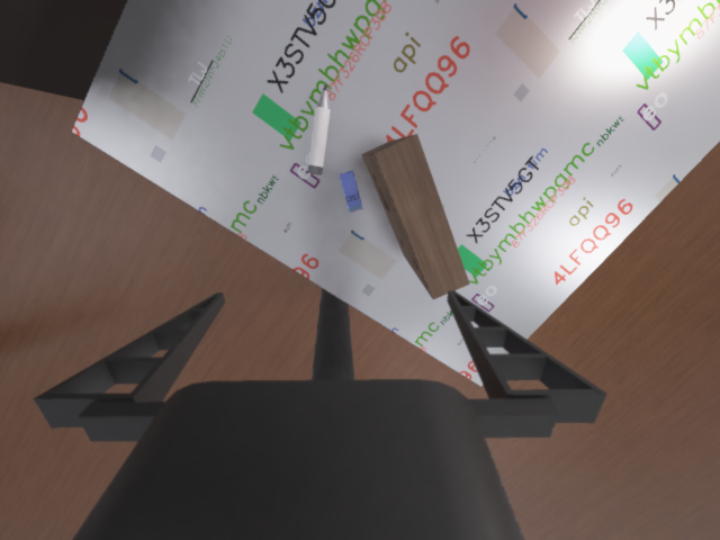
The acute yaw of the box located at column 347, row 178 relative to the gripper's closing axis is 76°.
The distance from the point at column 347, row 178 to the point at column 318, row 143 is 5.7 centimeters.
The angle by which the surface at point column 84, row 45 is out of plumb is 0°.
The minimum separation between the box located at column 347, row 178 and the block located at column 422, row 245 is 1.9 centimeters.
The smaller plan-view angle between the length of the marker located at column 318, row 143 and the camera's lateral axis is 80°.
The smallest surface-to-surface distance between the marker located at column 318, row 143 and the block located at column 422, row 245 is 4.9 centimeters.
